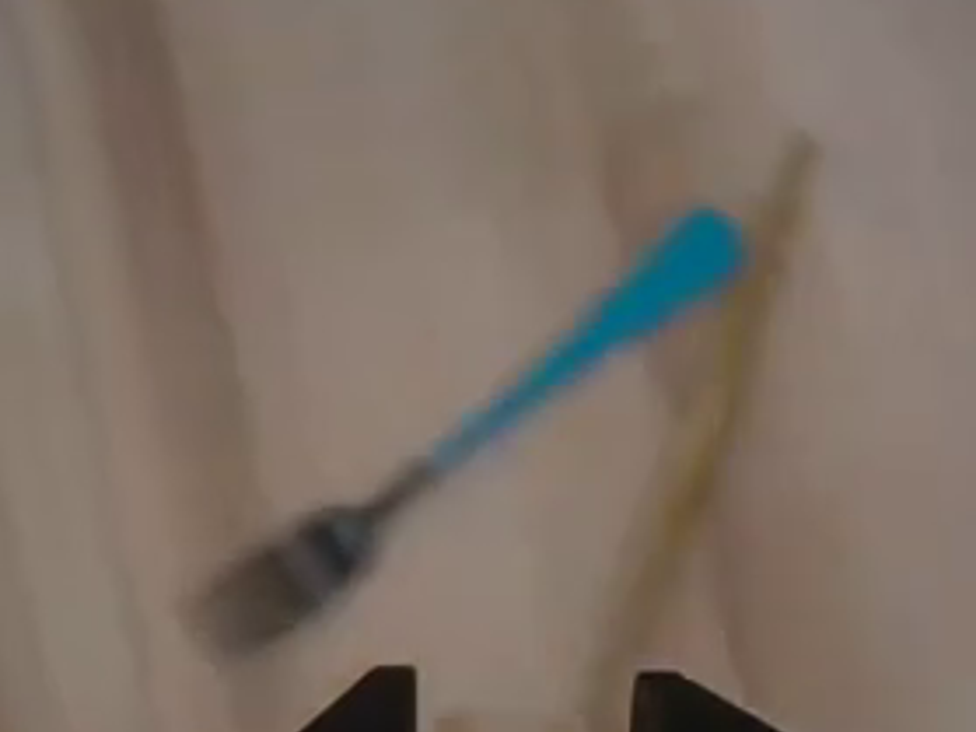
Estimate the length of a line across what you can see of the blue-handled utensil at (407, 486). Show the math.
Physical size: about 17.8 cm
Endpoints: (210, 640), (739, 230)
Size in the image = sqrt((739 - 210)^2 + (640 - 230)^2) = 669 px
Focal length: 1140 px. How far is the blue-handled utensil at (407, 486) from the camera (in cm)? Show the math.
Depth = focal length * physical size / size in the image = 1140 * 17.8 / 669 = 30.3 cm
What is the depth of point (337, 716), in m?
0.09
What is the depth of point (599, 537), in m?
0.29
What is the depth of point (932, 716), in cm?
26.5
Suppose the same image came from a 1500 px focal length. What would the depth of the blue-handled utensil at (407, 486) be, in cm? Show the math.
Depth = focal length * physical size / size in the image = 1500 * 17.8 / 669 = 39.9 cm
